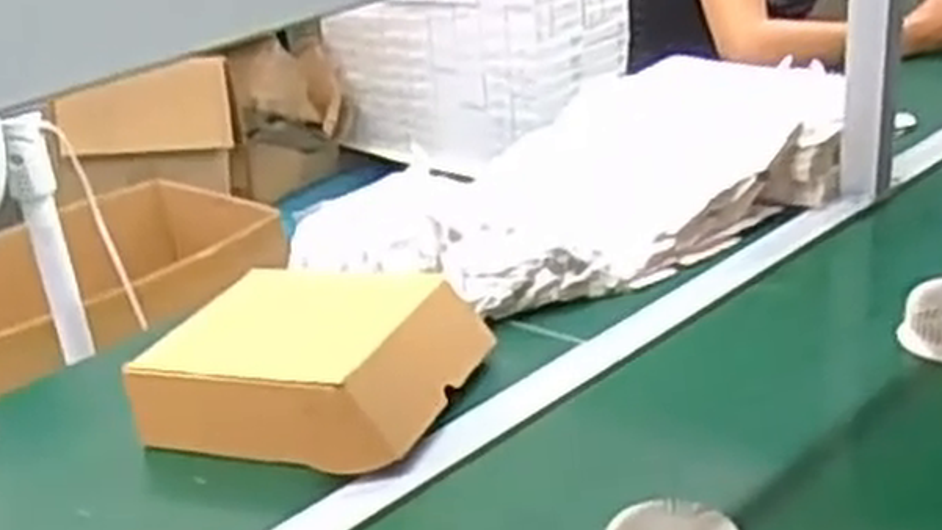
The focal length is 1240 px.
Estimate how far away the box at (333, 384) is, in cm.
100.3
